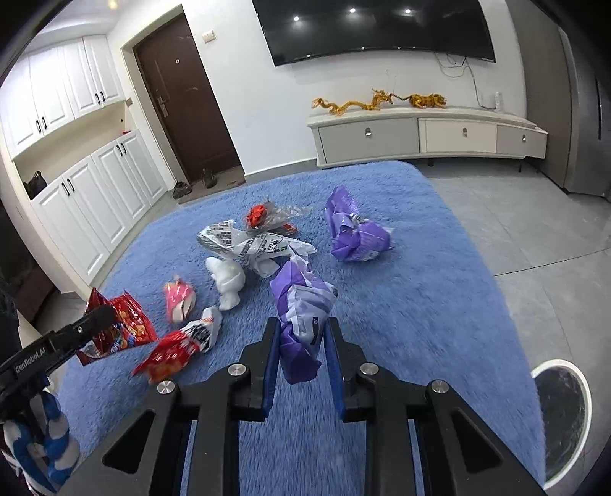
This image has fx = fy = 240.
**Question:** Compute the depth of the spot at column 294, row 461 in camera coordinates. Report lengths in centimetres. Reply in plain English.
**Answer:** 11.0 cm from the camera.

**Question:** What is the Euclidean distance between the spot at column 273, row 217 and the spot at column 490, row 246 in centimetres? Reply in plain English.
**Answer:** My estimate is 96.2 cm.

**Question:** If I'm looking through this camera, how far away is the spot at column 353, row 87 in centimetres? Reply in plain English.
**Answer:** The depth is 114.1 cm.

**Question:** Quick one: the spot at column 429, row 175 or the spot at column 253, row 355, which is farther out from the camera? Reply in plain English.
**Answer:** The spot at column 429, row 175 is the farther one.

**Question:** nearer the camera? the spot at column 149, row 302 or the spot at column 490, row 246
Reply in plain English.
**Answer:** The spot at column 149, row 302 is closer to the camera.

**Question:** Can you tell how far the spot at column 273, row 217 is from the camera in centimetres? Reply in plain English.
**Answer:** Roughly 21.4 cm from the viewpoint.

